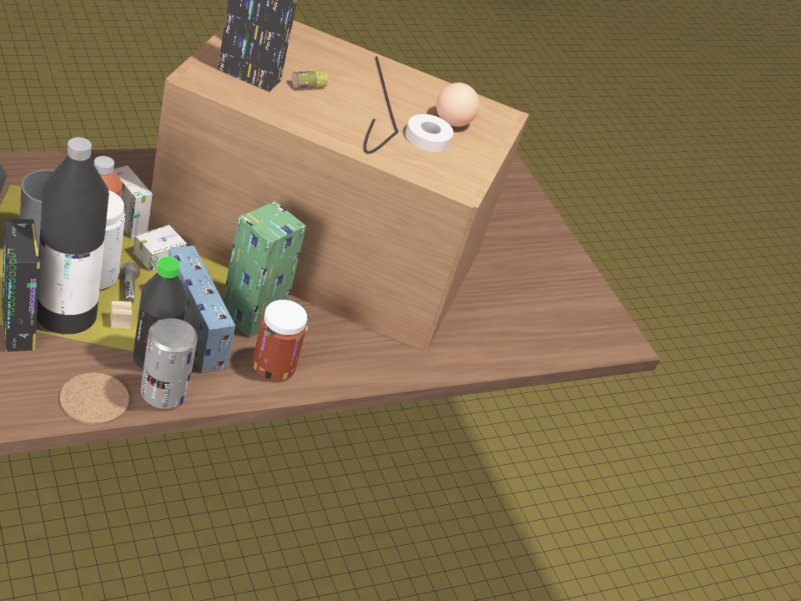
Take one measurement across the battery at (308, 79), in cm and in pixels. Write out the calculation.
True span ≈ 5.6 cm
Endpoints: (291, 80), (327, 78)
Apparent span = sqrt((327 - 291)^2 + (80 - 78)^2) = 36 px
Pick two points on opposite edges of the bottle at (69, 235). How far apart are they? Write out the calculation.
True span ≈ 8.6 cm
Endpoints: (40, 233), (104, 238)
Apparent span = sqrt((104 - 40)^2 + (238 - 233)^2) = 64 px
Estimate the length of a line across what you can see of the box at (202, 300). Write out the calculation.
True span ≈ 19.7 cm
Endpoints: (187, 246), (222, 368)
Apparent span = sqrt((222 - 187)^2 + (368 - 246)^2) = 127 px
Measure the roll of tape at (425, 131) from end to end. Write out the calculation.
True span ≈ 6.9 cm
Endpoints: (407, 125), (450, 140)
Apparent span = sqrt((450 - 407)^2 + (140 - 125)^2) = 46 px
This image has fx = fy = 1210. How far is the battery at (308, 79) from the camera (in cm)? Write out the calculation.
Distance = focal length * true span / apparent span = 1210 * 5.6 / 36 = 188.2 cm
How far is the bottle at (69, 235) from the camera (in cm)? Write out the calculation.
Distance = focal length * true span / apparent span = 1210 * 8.6 / 64 = 162.6 cm
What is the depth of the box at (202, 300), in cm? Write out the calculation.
Distance = focal length * true span / apparent span = 1210 * 19.7 / 127 = 187.7 cm
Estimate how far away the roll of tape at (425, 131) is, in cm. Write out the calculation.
Distance = focal length * true span / apparent span = 1210 * 6.9 / 46 = 181.5 cm
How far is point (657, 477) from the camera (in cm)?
304.3
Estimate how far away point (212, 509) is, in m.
2.65
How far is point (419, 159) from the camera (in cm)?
179.4
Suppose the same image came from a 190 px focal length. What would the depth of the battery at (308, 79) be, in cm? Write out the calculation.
Distance = focal length * true span / apparent span = 190 * 5.6 / 36 = 29.6 cm
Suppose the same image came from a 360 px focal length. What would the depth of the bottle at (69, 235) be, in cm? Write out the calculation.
Distance = focal length * true span / apparent span = 360 * 8.6 / 64 = 48.4 cm
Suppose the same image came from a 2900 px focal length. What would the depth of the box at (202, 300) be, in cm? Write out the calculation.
Distance = focal length * true span / apparent span = 2900 * 19.7 / 127 = 449.8 cm
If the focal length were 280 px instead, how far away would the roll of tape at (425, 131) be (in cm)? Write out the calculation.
Distance = focal length * true span / apparent span = 280 * 6.9 / 46 = 42.0 cm
